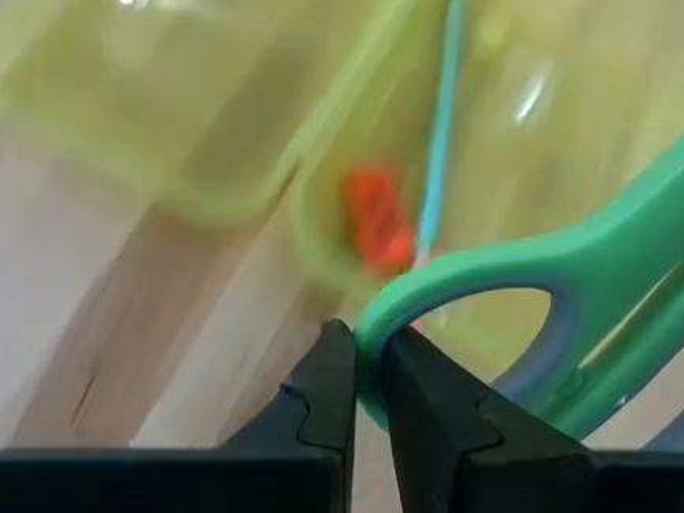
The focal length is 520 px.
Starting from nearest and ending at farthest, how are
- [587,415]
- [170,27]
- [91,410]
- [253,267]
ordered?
[587,415], [91,410], [253,267], [170,27]

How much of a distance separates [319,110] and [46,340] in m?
0.151

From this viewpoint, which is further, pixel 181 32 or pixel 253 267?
pixel 181 32

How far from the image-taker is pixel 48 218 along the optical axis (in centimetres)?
20.1

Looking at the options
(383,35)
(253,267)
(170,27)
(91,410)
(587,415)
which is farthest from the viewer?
(383,35)

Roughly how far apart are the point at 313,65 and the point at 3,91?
13.6 centimetres

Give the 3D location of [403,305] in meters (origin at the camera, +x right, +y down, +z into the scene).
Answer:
(0.011, 0.009, 0.095)

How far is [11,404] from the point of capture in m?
0.179

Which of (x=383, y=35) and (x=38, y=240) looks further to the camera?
(x=383, y=35)

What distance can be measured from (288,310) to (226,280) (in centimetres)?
2.8

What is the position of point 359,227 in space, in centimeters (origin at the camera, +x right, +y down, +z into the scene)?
(0.7, -1.2, 22.3)

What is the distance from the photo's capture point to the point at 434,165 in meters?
0.244

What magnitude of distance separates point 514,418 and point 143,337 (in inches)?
6.37

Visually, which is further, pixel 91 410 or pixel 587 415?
pixel 91 410

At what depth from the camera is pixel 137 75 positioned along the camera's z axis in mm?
228

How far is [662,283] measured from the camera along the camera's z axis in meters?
0.105

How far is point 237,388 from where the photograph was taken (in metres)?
0.195

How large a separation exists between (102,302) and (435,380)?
15.9 centimetres

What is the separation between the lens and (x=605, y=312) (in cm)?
10.0

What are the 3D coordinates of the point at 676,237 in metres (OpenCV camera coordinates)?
(0.063, -0.004, 0.097)

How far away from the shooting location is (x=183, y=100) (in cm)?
22.9

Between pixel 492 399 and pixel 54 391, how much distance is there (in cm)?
17.0

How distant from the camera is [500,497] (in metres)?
0.050
